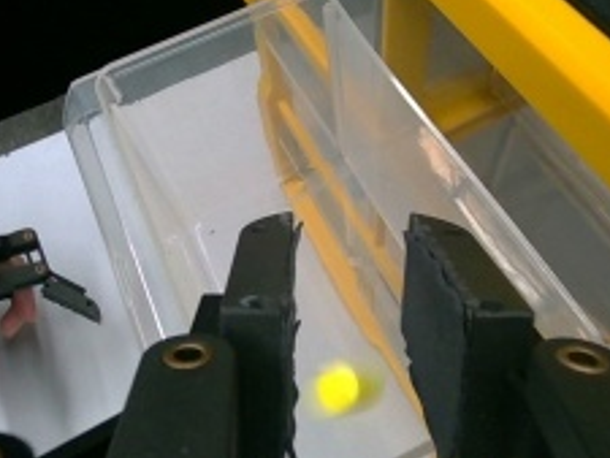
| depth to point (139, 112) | 6.5 in. |
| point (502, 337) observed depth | 3.0 in. |
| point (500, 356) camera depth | 3.0 in. |
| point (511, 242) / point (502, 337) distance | 1.1 in. |
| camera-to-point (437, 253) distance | 3.5 in. |
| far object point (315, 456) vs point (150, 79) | Point (315, 456). |
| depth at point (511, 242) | 3.9 in. |
